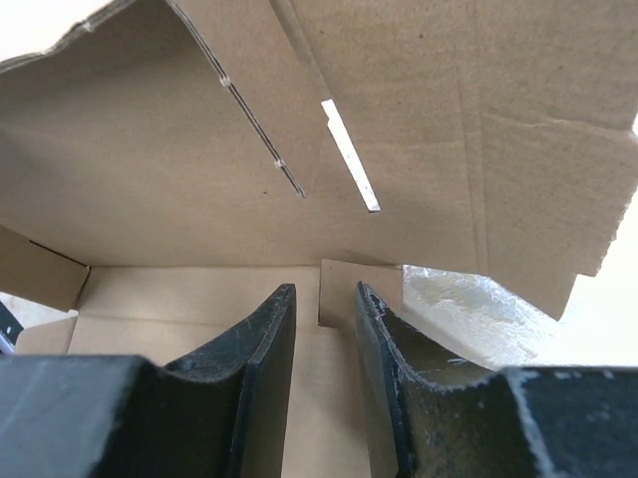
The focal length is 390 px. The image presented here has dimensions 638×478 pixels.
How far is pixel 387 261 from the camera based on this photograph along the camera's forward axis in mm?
166

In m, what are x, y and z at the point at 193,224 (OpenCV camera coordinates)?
(-0.054, -0.008, 0.159)

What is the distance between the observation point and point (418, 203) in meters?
0.121

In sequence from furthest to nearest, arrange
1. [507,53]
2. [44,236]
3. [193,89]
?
[44,236], [193,89], [507,53]

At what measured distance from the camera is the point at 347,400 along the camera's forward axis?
0.560 ft

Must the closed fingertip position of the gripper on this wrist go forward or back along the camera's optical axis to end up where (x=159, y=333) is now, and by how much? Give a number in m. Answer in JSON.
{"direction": "forward", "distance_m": 0.060}

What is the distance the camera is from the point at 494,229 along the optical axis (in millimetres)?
119

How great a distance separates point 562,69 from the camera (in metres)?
0.067

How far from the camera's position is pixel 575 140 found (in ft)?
0.252

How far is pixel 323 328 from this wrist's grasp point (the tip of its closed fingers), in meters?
0.035

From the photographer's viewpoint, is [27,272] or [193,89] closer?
[193,89]

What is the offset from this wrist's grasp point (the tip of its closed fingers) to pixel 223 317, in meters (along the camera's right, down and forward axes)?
(-0.050, 0.018, 0.047)

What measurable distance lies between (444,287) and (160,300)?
14.9 centimetres

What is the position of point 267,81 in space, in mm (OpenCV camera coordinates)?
(-11, -31, 73)

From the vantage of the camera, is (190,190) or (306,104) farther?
(190,190)

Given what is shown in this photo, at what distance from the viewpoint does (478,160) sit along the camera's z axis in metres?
0.096

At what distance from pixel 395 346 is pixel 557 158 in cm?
5.3

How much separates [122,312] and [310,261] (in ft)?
0.398

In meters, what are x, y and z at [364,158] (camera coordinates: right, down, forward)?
(0.010, -0.024, 0.107)

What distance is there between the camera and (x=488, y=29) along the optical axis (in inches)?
2.65

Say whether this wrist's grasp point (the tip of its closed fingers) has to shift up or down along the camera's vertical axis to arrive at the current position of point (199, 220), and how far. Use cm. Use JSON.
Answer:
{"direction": "up", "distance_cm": 2.8}

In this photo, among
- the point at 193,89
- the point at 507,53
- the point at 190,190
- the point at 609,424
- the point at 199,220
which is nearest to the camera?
the point at 609,424

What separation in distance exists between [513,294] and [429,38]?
0.107 metres

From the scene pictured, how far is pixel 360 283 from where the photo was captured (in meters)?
0.151

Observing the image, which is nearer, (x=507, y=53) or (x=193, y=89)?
(x=507, y=53)

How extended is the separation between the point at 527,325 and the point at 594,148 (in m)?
0.089
